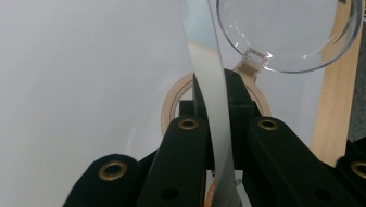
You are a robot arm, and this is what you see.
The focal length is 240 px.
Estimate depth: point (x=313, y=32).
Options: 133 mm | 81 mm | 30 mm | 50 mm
133 mm
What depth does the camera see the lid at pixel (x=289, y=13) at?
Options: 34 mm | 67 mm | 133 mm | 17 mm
133 mm
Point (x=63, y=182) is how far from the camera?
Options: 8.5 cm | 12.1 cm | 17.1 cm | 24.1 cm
24.1 cm
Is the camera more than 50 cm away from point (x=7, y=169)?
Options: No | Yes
No
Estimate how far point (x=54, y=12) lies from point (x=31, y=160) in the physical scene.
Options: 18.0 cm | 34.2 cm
18.0 cm
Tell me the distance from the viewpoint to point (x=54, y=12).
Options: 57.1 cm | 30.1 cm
30.1 cm
